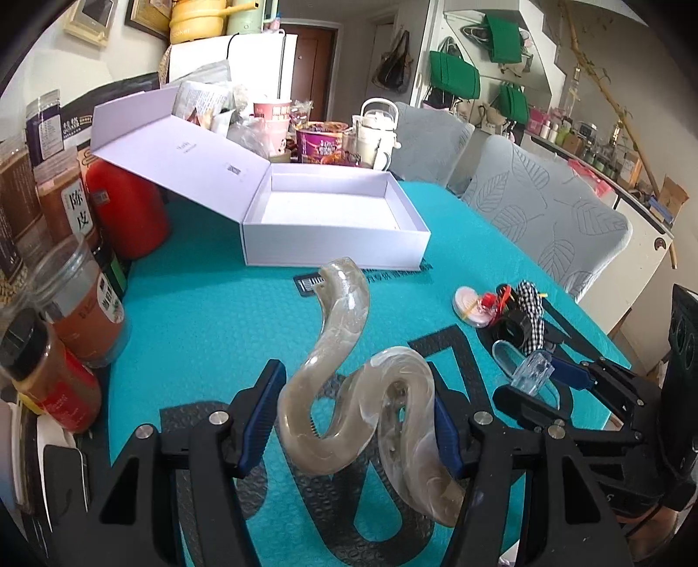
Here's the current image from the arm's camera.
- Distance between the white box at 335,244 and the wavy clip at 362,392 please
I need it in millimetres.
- My estimate is 222 millimetres.
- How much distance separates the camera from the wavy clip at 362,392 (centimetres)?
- 8.5 centimetres from the camera.
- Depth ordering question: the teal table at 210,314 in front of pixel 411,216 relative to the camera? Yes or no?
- yes
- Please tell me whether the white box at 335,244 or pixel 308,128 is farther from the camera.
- The more distant is pixel 308,128.
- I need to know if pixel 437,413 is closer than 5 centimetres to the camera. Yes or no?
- no
